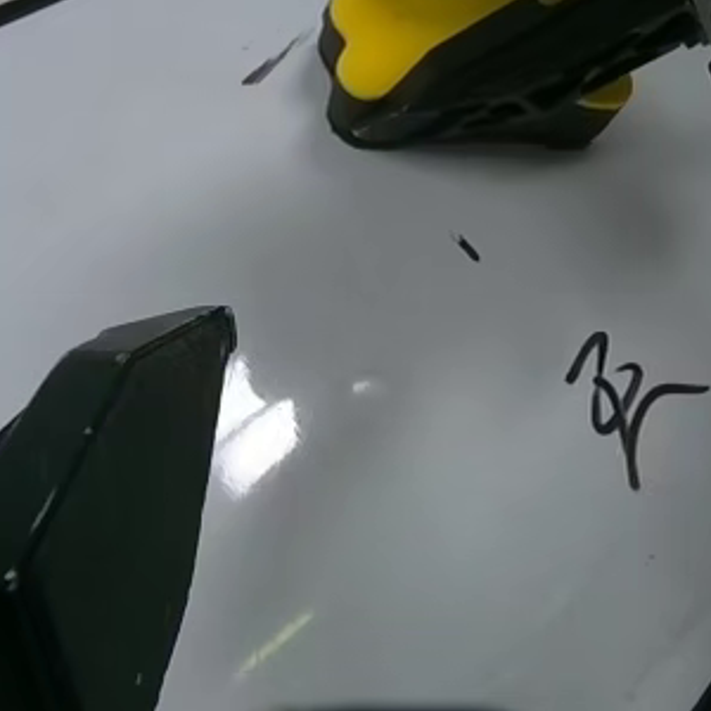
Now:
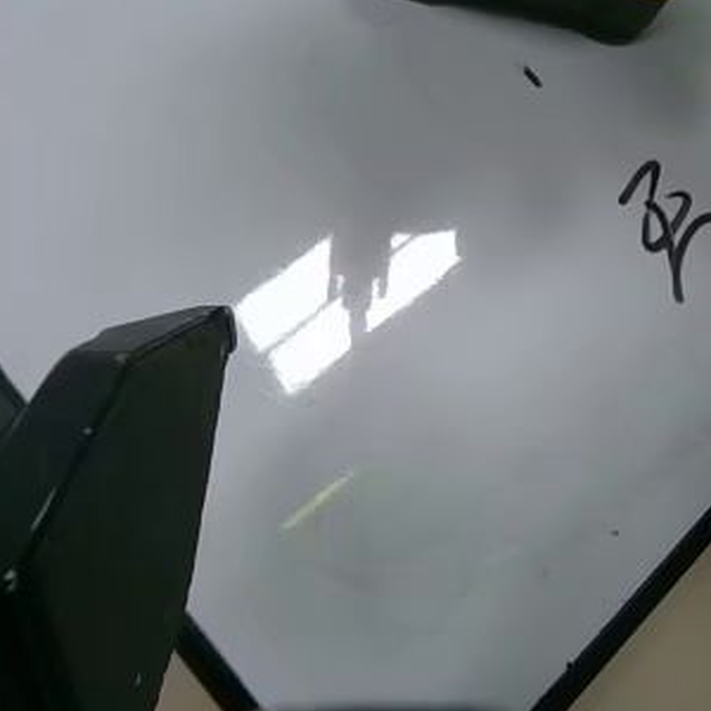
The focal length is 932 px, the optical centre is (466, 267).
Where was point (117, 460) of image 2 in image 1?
on the gripper
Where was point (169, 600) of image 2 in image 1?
on the gripper
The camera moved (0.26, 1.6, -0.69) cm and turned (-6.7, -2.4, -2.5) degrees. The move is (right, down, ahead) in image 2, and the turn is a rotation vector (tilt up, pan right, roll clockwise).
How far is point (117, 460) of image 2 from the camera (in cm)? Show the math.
Same point in image 1: it moves with the camera, so can't triangulate
Depth ≈ 7.1 cm
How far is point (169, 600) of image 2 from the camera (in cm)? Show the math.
Same point in image 1: it moves with the camera, so can't triangulate
Depth ≈ 8.2 cm
